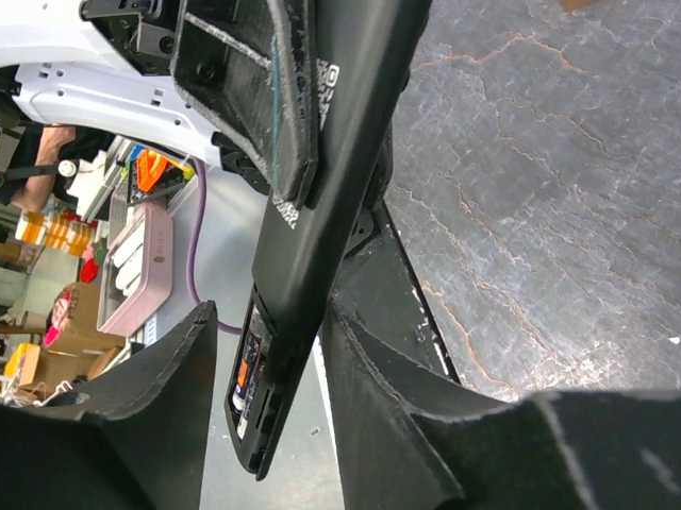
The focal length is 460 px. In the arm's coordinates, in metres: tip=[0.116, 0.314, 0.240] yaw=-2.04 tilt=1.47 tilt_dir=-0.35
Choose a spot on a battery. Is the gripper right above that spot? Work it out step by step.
Battery: pixel (248, 364)
Where the gripper would land: (269, 309)
Offset right in the image: about -0.012 m
Offset up in the image: about -0.015 m
Image right, in the arm's axes = (cos(yaw), sin(yaw)) = (cos(-2.04), sin(-2.04)) = (-0.452, -0.892)
Image up, in the arm's axes = (-sin(yaw), cos(yaw)) = (0.892, -0.452)
Move = offset right * image right + offset up * image up = -0.012 * (-0.452, -0.892) + (-0.015) * (0.892, -0.452) = (-0.008, 0.017) m
Goal = tip + move = (0.116, 0.314) + (-0.008, 0.017) = (0.108, 0.331) m
Length of the move = sqrt((-0.008)^2 + 0.017^2) = 0.019 m
Lined up (within 0.02 m)? 0.019 < 0.02, so yes
